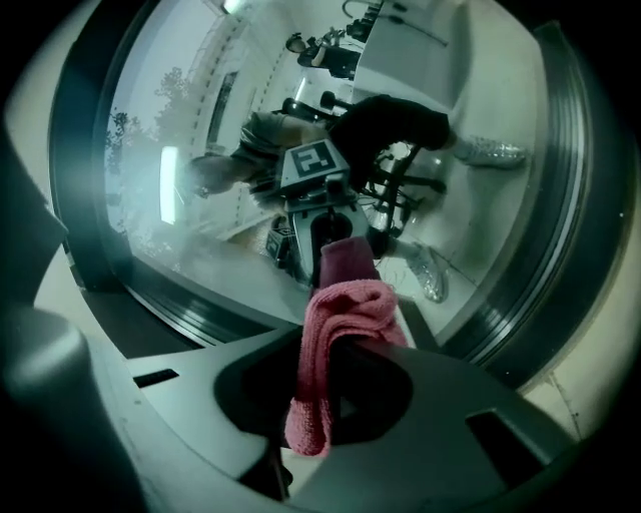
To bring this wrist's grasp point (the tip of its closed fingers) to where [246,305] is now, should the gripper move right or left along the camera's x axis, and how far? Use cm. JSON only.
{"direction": "left", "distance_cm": 15.2}

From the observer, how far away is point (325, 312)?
88 millimetres

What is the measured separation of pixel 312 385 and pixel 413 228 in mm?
852

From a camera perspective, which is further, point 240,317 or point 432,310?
point 432,310

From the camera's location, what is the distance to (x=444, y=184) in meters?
0.533

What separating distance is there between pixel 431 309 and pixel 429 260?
185 mm

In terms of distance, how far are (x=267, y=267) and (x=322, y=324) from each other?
43.5 centimetres

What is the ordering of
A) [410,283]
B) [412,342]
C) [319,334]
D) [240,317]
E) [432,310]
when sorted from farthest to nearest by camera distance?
1. [410,283]
2. [432,310]
3. [412,342]
4. [240,317]
5. [319,334]

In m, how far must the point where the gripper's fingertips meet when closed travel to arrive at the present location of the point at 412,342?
0.436

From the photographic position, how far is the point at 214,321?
260mm

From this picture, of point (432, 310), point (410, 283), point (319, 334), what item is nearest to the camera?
point (319, 334)

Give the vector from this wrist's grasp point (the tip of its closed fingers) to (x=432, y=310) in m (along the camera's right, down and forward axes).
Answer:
(0.425, 0.147, 0.351)

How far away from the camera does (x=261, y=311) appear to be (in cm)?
31.3

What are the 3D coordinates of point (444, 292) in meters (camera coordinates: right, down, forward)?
(0.435, 0.126, 0.424)

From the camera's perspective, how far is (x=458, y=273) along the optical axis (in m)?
0.390

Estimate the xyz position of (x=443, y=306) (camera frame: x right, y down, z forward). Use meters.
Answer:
(0.429, 0.173, 0.416)

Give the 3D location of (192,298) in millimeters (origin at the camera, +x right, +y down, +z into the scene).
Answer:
(-273, 93, 269)

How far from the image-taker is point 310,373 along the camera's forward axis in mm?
79

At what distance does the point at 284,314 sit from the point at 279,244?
0.159 metres

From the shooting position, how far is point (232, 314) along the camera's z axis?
278 mm

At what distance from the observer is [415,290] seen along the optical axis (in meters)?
0.584

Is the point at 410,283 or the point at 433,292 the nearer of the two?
the point at 433,292

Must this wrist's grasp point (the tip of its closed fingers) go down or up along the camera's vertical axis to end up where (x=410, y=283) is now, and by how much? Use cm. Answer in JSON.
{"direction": "down", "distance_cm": 7.5}

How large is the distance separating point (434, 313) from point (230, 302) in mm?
634

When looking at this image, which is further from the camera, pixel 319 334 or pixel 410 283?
pixel 410 283

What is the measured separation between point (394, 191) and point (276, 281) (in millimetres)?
878

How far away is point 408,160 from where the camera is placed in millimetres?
745
